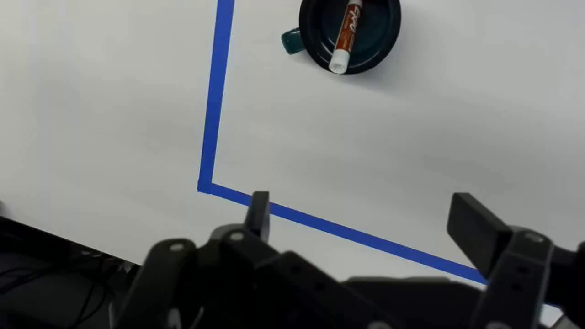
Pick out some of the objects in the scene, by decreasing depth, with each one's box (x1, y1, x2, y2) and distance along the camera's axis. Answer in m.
1. blue tape: [197, 0, 486, 284], 0.451 m
2. dark green mug: [281, 0, 401, 74], 0.398 m
3. brown and white marker: [329, 0, 363, 74], 0.339 m

